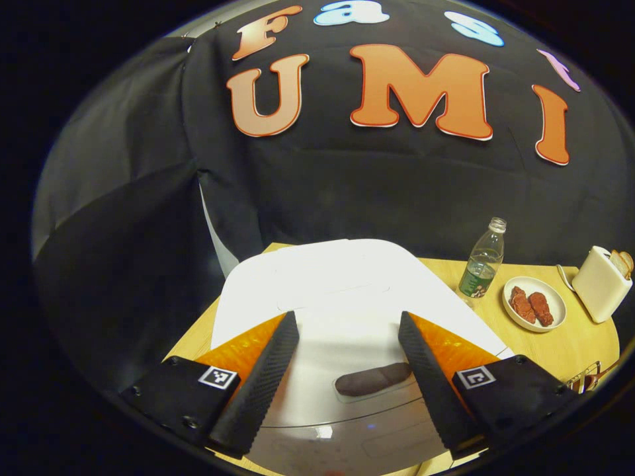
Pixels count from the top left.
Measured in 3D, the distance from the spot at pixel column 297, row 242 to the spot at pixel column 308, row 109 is 47.0 cm.
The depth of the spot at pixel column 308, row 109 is 45.2 cm.
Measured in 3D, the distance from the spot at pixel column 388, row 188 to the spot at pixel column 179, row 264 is 78.7 cm.
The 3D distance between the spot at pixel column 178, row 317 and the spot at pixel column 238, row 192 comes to 60.5 cm.
